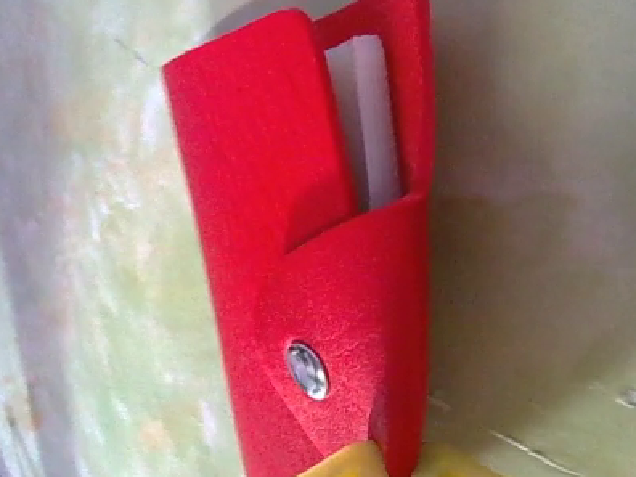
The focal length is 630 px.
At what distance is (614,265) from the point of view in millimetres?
78

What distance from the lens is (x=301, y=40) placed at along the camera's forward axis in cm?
9.4

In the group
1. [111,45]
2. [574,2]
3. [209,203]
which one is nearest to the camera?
[574,2]

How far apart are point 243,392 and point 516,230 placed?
0.07m

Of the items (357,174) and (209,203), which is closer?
(357,174)

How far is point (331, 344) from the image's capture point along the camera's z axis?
0.320 ft

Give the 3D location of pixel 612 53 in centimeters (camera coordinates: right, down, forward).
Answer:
(3.6, -2.2, 7.2)

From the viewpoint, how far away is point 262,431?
0.13 m

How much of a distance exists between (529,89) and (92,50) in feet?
0.50

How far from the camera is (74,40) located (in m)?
0.21

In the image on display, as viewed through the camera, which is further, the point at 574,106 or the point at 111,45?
the point at 111,45

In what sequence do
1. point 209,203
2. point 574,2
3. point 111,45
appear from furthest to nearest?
point 111,45, point 209,203, point 574,2

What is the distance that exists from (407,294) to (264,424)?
6.2 cm

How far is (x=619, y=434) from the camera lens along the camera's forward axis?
3.29 inches

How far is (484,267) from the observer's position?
95 mm

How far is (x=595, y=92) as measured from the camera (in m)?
0.07

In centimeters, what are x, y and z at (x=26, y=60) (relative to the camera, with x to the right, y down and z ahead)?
(-10.9, -6.7, 24.8)

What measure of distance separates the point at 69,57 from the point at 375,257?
16.6 cm

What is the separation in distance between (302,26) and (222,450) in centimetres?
14.0

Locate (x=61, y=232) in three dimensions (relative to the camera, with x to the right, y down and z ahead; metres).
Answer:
(-0.103, -0.003, 0.265)

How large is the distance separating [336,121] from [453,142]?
1.8 cm

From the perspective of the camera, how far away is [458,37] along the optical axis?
89 millimetres

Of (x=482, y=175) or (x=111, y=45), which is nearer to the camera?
(x=482, y=175)
